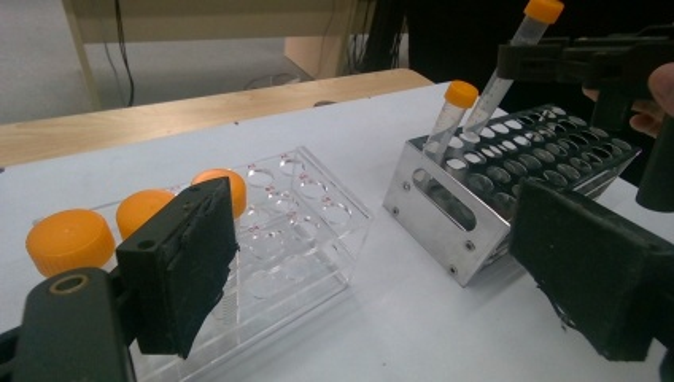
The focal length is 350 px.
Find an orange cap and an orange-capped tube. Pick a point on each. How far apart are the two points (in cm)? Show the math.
Orange cap: pixel (69, 241), depth ≈ 10.3 cm
Orange-capped tube: pixel (139, 207), depth ≈ 11.7 cm
Offset across the image ≈ 1.6 cm
Depth offset = 11.7 − 10.3 = 1.4 cm
Total distance = √(offset across the image² + depth offset²) = √(1.6² + 1.4²) = 2.1 cm
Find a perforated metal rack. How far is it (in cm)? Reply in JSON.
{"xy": [450, 202], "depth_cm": 26.5}
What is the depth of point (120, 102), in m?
1.539
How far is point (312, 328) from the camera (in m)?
0.224
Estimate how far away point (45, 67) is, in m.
1.674
